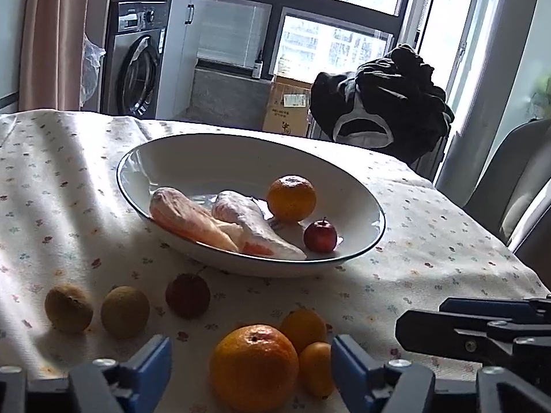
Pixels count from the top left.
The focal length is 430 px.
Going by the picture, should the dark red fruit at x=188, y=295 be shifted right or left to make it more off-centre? Left
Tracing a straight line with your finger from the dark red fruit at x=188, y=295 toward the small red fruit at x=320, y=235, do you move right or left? Right
